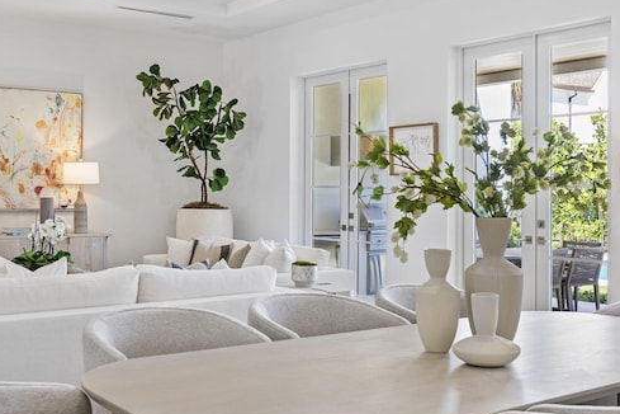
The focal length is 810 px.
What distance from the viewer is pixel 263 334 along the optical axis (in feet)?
8.74

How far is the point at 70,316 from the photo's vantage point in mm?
3935

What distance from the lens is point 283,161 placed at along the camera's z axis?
839 cm

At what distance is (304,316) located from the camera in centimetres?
301

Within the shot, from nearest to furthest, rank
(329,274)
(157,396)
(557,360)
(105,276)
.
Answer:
(157,396) → (557,360) → (105,276) → (329,274)

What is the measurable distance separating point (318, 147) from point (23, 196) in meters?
2.96

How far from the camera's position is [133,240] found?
28.4ft

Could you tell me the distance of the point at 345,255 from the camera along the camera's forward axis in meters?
7.83

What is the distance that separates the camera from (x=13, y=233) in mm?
7507

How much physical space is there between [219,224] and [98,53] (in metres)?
2.18

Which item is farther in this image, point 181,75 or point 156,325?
point 181,75

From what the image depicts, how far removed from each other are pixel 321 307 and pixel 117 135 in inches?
236

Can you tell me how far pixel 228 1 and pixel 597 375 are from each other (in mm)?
6293

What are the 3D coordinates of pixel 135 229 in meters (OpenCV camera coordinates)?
(-1.87, 0.24, 8.66)

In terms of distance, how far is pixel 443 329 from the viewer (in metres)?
2.37

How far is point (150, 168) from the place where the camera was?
8.77 metres

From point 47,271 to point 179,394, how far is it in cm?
267

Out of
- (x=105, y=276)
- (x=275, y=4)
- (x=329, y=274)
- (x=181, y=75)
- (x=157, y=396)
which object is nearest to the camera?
(x=157, y=396)

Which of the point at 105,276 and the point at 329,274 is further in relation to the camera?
the point at 329,274

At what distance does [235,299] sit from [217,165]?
4.85m

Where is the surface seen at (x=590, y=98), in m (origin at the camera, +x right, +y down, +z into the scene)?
(1.97, -0.76, 5.73)

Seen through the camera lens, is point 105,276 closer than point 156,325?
No

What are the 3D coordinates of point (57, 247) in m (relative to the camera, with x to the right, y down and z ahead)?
(-2.36, 0.37, 7.56)
